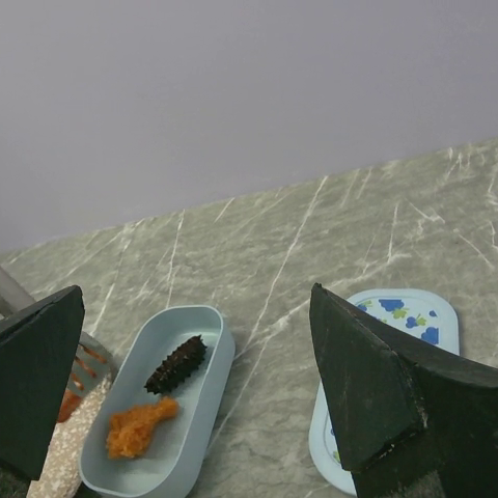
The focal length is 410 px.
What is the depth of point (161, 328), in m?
0.45
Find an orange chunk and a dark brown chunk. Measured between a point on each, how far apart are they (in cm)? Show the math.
Orange chunk: at (140, 427), depth ≈ 35.1 cm
Dark brown chunk: at (175, 363), depth ≈ 39.9 cm
Gap across the image ≈ 5.0 cm
Depth gap = 39.9 − 35.1 = 4.8 cm
Distance = √(gap across the image² + depth gap²) = √(5.0² + 4.8²) = 6.9 cm
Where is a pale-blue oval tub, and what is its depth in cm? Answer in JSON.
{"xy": [219, 389], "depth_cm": 36.8}
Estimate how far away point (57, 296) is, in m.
0.13
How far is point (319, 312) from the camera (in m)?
0.14
